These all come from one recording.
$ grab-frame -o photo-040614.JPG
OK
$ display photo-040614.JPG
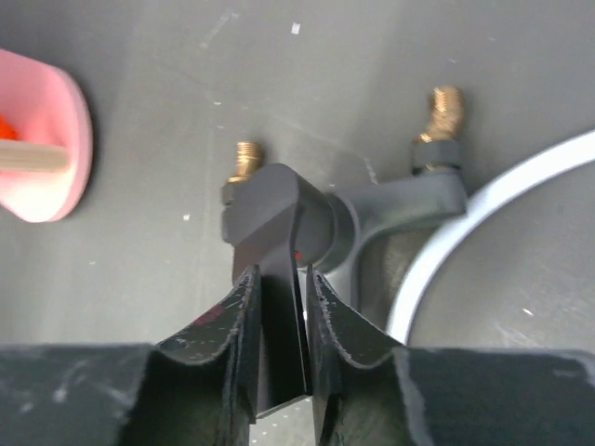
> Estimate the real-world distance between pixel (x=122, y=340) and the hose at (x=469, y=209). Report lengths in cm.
36.5
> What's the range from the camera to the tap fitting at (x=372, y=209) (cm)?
19.5
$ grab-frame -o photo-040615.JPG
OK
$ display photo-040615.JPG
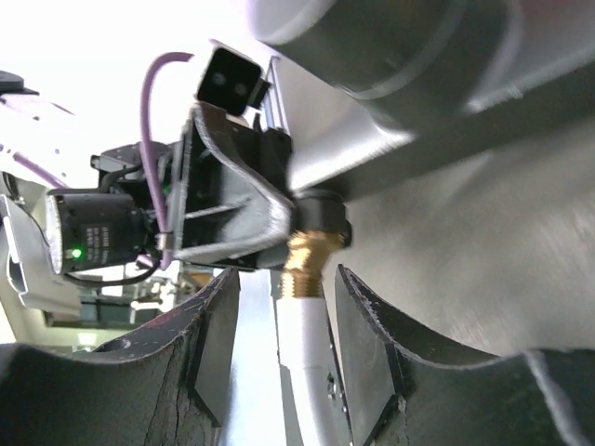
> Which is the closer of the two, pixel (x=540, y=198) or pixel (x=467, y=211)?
pixel (x=540, y=198)
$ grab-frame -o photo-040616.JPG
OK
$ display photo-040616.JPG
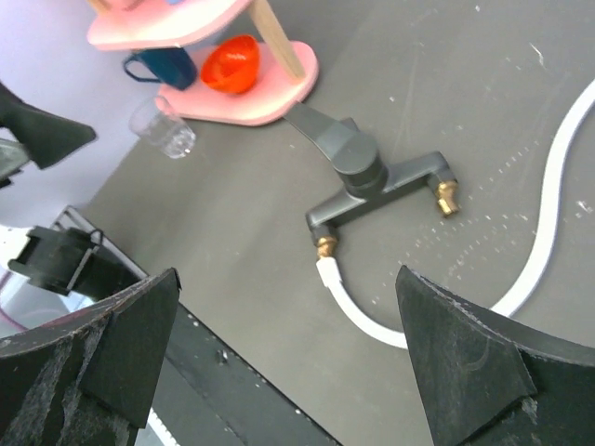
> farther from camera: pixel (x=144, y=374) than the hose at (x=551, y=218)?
no
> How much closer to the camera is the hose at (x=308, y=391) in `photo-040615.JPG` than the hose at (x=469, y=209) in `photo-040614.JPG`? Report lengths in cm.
6.2
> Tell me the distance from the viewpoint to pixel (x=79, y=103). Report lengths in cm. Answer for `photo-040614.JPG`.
37.1
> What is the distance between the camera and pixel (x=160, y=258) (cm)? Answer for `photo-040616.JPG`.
57.7
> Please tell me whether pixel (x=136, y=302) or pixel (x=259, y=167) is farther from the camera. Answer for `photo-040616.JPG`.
pixel (x=259, y=167)
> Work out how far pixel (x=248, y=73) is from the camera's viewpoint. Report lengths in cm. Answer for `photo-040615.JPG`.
26.7
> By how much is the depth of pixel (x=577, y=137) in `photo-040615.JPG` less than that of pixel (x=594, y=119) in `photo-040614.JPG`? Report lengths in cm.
6.4
